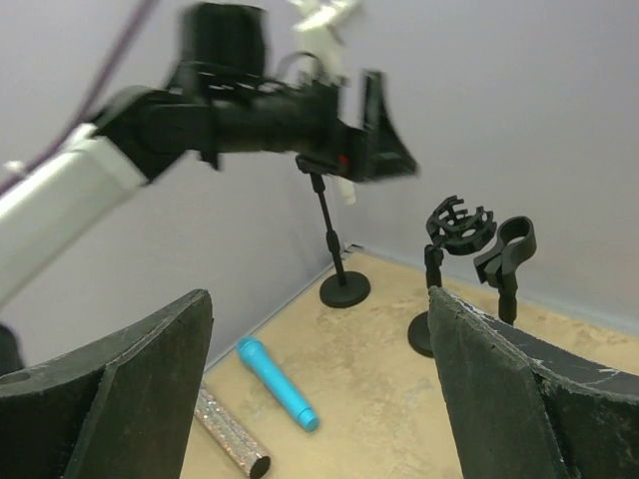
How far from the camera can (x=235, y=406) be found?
73.4 cm

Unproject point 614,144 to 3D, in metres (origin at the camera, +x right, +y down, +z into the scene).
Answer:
(0.402, -0.130, 0.585)

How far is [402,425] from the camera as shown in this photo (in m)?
0.63

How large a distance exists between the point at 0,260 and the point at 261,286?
2.170 feet

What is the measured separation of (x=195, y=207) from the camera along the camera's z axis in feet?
2.63

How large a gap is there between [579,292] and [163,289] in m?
0.73

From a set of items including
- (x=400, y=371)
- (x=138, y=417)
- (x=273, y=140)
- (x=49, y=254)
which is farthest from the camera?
(x=400, y=371)

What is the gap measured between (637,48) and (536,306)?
428mm

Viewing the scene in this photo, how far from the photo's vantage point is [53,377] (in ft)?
0.24

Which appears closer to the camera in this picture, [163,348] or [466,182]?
[163,348]

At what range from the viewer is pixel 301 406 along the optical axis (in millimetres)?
665

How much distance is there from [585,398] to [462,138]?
2.408 feet

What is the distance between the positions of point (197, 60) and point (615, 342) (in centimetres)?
70.9

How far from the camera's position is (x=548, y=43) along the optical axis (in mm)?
582

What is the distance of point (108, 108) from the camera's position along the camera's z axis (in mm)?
319

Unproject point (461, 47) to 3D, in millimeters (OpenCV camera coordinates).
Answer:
(218, -295, 665)

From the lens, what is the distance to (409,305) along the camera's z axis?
845 mm

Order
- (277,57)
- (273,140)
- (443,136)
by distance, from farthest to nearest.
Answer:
1. (277,57)
2. (443,136)
3. (273,140)

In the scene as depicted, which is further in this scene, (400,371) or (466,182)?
(466,182)

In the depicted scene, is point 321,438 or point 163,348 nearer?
point 163,348

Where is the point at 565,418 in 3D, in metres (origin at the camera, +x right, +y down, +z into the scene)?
(0.040, 0.029, 0.069)

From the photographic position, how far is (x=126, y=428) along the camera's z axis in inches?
3.41

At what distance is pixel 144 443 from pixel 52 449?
31mm
